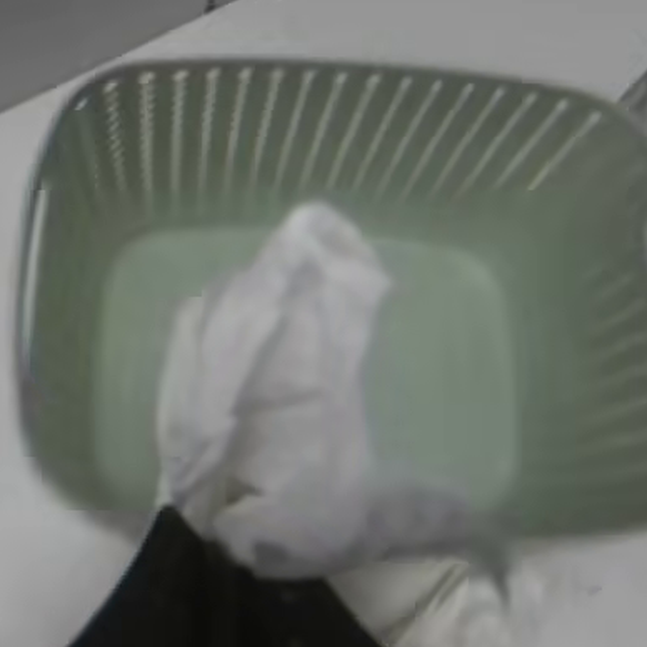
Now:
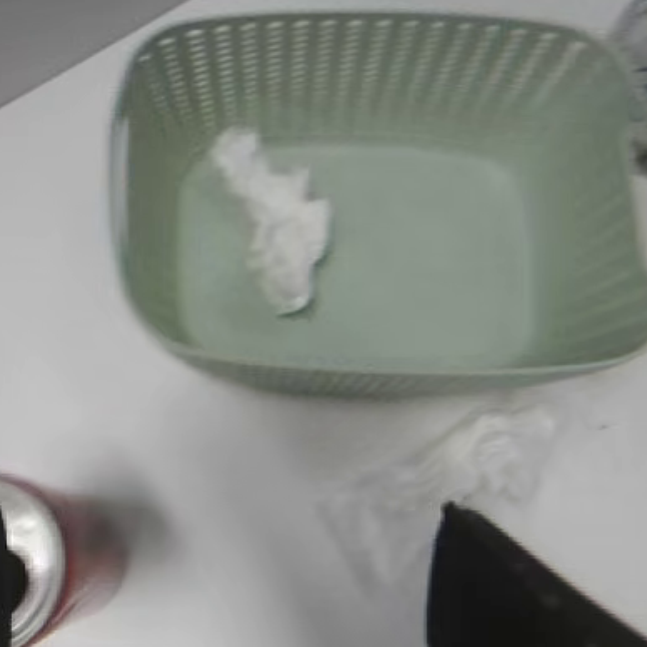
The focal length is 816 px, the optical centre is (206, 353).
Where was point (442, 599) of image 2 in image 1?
on the gripper
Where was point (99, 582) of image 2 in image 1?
out of view
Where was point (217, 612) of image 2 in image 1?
out of view
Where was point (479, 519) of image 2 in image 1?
on the gripper
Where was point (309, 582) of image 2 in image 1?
out of view
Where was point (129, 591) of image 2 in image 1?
out of view
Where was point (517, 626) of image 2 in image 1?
on the gripper
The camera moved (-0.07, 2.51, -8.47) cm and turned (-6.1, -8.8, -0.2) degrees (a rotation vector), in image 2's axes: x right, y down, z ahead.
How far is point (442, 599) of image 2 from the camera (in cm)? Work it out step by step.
Match in image 1: it moves with the camera, so can't triangulate
Depth by eye ~ 11.3 cm
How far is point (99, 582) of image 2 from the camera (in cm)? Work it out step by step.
Match in image 1: out of view, so can't triangulate
Depth by eye ~ 33.2 cm
